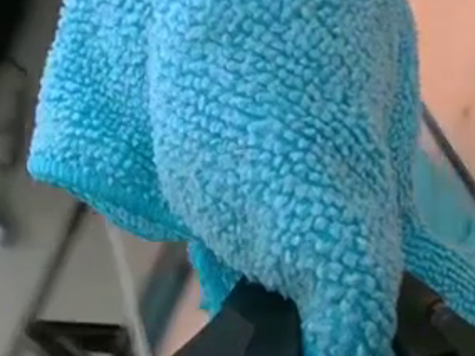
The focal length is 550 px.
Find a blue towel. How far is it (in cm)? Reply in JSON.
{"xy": [227, 115], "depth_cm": 8.3}
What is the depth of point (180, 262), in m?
0.35
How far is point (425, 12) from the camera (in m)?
0.32
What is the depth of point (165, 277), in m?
0.35
